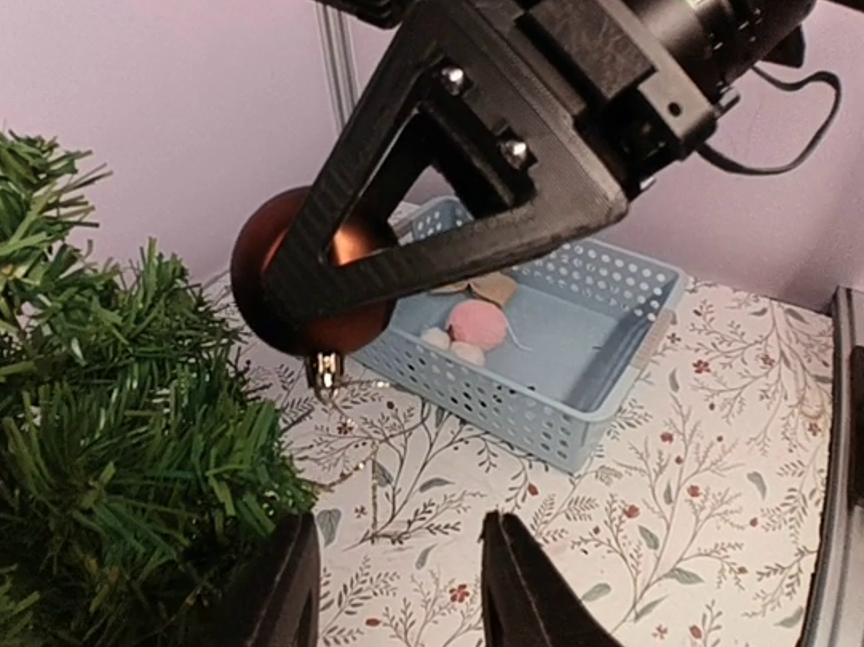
the pink pompom separation from fingertips: 42 cm
